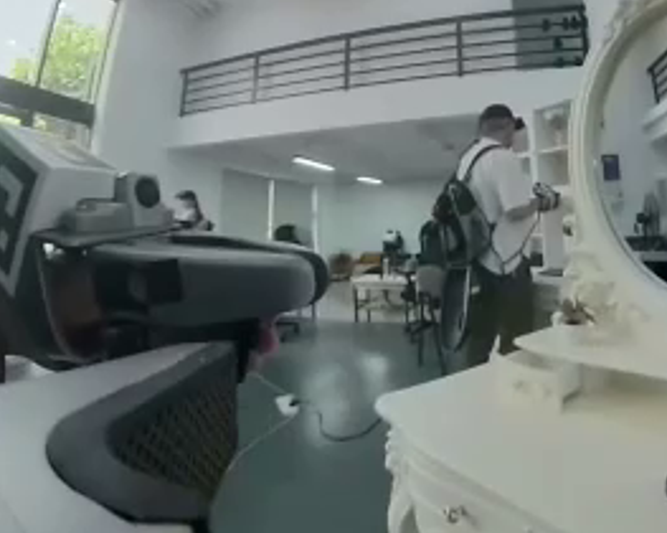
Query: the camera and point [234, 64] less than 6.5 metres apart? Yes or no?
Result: Yes
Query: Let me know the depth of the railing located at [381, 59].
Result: About 3.59 metres
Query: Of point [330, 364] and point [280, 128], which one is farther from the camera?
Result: Point [280, 128]
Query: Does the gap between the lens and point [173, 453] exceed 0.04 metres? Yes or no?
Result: Yes
